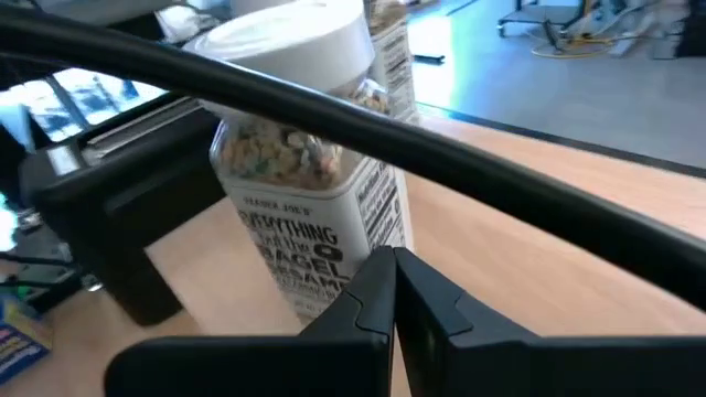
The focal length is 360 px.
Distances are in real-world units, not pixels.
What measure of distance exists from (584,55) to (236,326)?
2992mm

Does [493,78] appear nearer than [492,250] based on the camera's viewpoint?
No

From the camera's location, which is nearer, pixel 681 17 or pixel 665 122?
pixel 665 122

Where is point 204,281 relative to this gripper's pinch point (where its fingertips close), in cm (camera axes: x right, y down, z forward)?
(-8.8, 2.2, 6.8)

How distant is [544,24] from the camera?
8.612 ft

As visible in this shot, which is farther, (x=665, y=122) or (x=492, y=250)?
(x=665, y=122)

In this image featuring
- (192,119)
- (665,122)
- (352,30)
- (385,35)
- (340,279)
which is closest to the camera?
(352,30)

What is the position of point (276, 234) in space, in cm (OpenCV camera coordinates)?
(-2.3, 0.9, 9.7)

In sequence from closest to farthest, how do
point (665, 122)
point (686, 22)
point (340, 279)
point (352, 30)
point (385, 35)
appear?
1. point (352, 30)
2. point (340, 279)
3. point (385, 35)
4. point (665, 122)
5. point (686, 22)

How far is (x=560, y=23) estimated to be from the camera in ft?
8.78

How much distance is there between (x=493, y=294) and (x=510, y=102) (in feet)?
7.49

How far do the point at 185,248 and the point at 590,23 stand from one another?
3239mm

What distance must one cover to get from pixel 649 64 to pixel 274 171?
2.90 metres

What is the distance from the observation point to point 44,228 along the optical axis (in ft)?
1.54

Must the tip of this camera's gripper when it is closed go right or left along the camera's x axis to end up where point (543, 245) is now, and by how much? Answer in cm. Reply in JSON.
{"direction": "right", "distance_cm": 6.9}

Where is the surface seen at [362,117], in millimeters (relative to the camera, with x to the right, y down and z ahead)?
(0, -12, 54)

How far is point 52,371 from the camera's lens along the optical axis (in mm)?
330

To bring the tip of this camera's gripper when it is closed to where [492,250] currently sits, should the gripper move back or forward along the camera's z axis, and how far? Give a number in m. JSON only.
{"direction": "forward", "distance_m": 0.050}

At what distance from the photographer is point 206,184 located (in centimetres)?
33.1

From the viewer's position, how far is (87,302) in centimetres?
39.0

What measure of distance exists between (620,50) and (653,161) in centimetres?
125.7

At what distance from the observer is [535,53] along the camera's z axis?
8.602 feet

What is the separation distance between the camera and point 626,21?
2422 mm

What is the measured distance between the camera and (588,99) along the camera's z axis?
2.02m

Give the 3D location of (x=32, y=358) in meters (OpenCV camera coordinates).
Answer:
(-0.311, 0.150, 0.338)

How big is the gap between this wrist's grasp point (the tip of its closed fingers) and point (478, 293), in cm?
5.4
